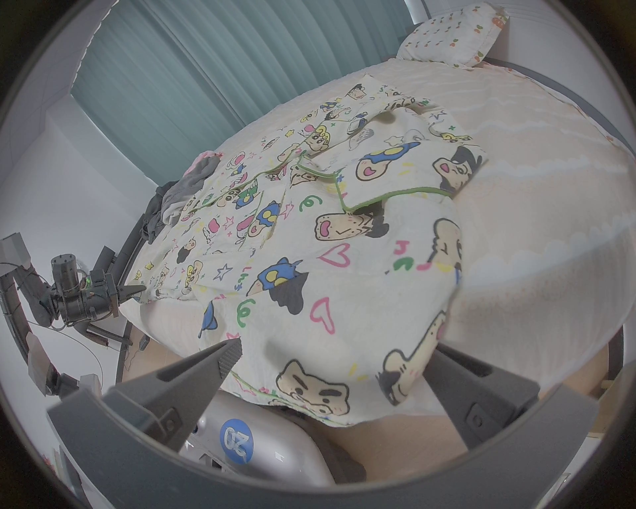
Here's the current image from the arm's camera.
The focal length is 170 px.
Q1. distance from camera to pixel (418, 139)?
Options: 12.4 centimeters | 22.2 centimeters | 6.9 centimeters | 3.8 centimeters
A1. 12.4 centimeters

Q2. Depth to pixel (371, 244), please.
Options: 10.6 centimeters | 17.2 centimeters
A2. 10.6 centimeters

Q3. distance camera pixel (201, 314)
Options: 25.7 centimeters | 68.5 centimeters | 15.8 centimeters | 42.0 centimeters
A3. 15.8 centimeters

